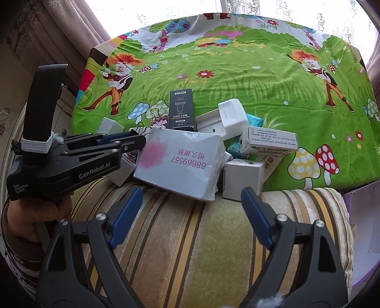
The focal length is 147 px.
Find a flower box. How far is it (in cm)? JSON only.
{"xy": [180, 161], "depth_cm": 14.3}
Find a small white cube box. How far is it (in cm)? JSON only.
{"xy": [242, 178], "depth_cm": 14.6}
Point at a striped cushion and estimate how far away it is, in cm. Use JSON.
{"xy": [190, 237], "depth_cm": 11.5}
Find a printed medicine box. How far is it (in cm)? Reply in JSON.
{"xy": [271, 140], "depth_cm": 15.2}
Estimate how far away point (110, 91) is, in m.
0.354
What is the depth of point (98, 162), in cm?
10.1
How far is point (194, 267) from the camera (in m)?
0.090
